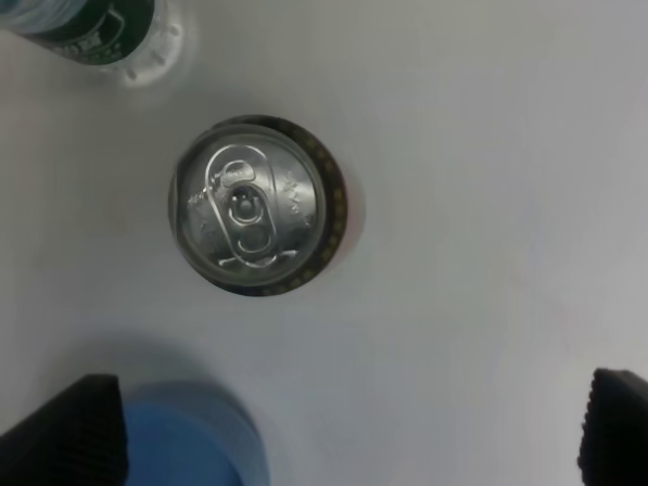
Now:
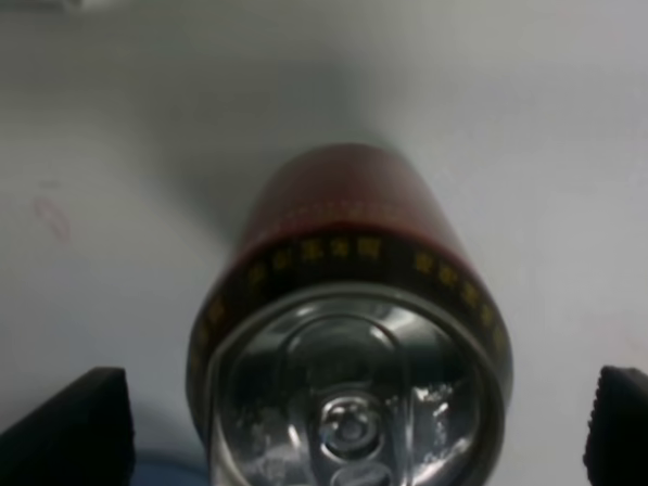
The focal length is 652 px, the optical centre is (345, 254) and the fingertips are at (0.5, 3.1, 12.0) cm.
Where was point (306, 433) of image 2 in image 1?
[222, 208]
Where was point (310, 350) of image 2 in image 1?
[223, 164]
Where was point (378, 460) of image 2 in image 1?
[261, 223]
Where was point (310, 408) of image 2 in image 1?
[223, 195]
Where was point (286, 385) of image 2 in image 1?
[211, 184]
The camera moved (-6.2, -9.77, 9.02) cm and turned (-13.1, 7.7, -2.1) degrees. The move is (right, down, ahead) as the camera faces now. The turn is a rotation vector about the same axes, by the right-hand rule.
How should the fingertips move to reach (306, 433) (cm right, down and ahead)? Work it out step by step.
In image 1: (222, 208)
Lens distortion: small
With the camera's turn undone = (222, 208) rotated by (13.1, -7.7, 2.1) degrees = (125, 41)
Parallax in y = 41 - 433 = -392 px
Pixels from centre = 41 - 254 = -213 px
Depth = (focal length · move down - pixels from centre · move ahead) / parallax = (652 · (-9.77) - (-213) · 9.02) / (-392) = (-6370.04 - (-1921.26)) / (-392) = -4448.78 / (-392) = 11.3 cm
Right of the camera = (x - centre x) · depth / focal length = (306 - 345) · 11.3 / 652 = -0.7 cm
Down from the camera = (y - centre y) · depth / focal length = (433 - 254) · 11.3 / 652 = 3.1 cm
From the fingertips = (right, down, depth) - fingertips = (-0.7, 3.1, 11.3) - (0.5, 3.1, 12.0) = (-1.2, 0.0, -0.7) cm
Between the fingers? yes
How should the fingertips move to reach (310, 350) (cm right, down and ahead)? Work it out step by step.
In image 1: (223, 164)
Lens distortion: small
With the camera's turn undone = (223, 164) rotated by (13.1, -7.7, 2.1) degrees = (125, -9)
Parallax in y = -9 - 350 = -359 px
Pixels from centre = -9 - 254 = -263 px
Depth = (focal length · move down - pixels from centre · move ahead) / parallax = (652 · (-9.77) - (-263) · 9.02) / (-359) = (-6370.04 - (-2372.26)) / (-359) = -3997.78 / (-359) = 11.1 cm
Right of the camera = (x - centre x) · depth / focal length = (310 - 345) · 11.1 / 652 = -0.6 cm
Down from the camera = (y - centre y) · depth / focal length = (350 - 254) · 11.1 / 652 = 1.6 cm
From the fingertips = (right, down, depth) - fingertips = (-0.6, 1.6, 11.1) - (0.5, 3.1, 12.0) = (-1.1, -1.5, -0.9) cm
Between the fingers? maybe
